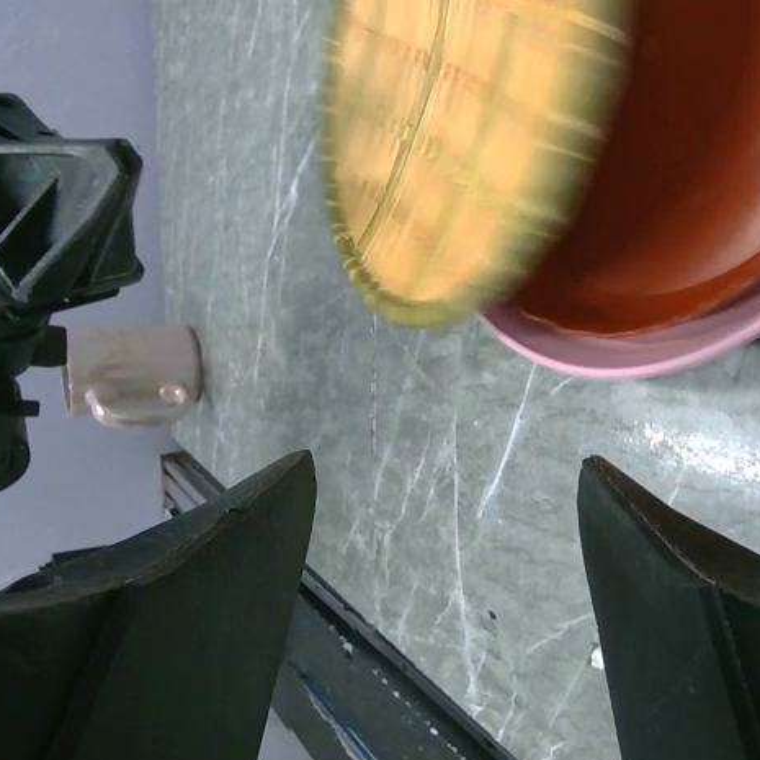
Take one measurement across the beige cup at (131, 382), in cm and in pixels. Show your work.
Real span: about 9.8 cm
Edge pixels: (130, 328), (133, 426)
Span in the image = sqrt((133 - 130)^2 + (426 - 328)^2) = 98 px
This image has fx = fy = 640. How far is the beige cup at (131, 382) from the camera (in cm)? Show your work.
Depth = focal length * real span / span in the image = 640 * 9.8 / 98 = 64.0 cm
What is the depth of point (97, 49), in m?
0.700
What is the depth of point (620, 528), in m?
0.105
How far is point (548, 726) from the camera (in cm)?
26.6
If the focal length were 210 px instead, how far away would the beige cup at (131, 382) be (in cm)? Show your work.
Depth = focal length * real span / span in the image = 210 * 9.8 / 98 = 21.0 cm
